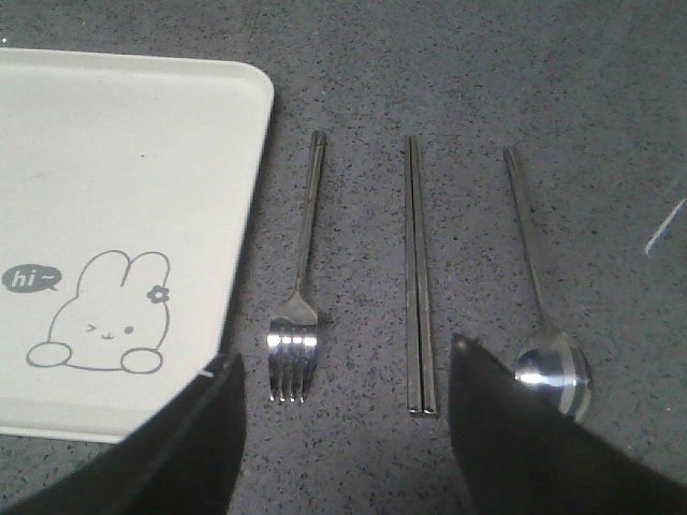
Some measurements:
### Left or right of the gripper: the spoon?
The answer is right.

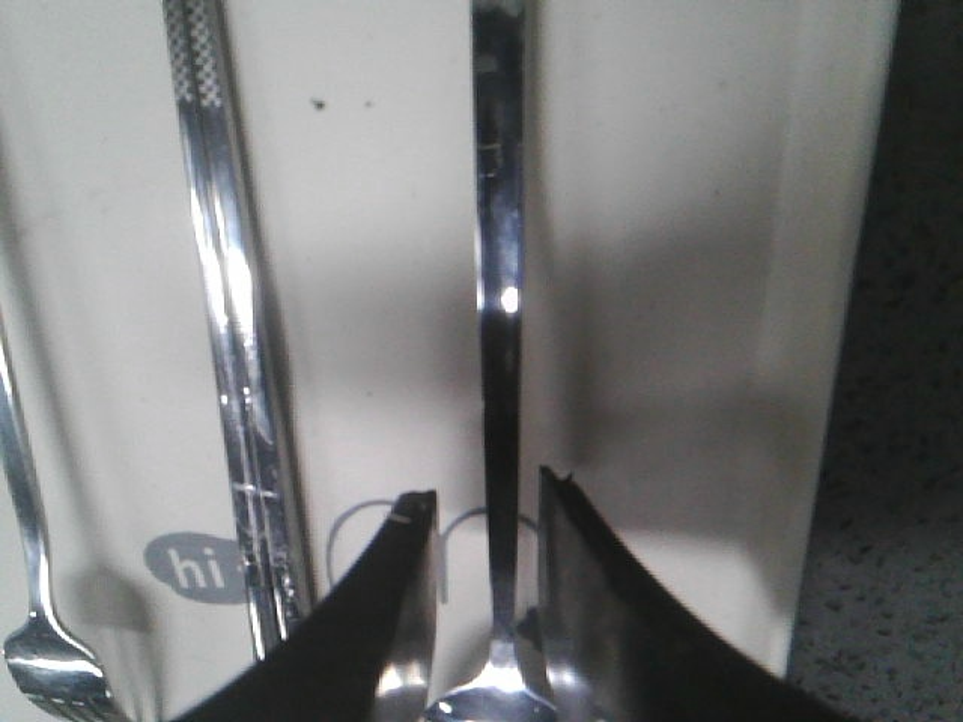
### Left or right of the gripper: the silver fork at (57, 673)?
The answer is left.

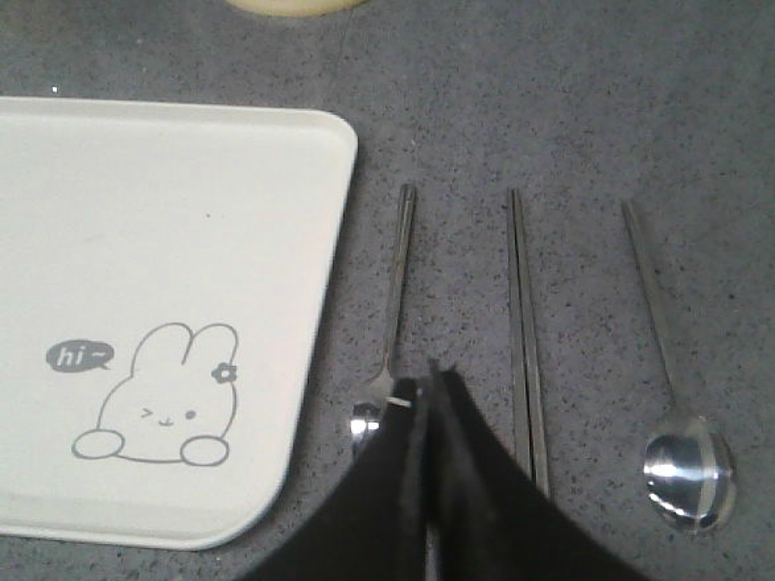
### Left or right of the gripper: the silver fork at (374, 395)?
The answer is left.

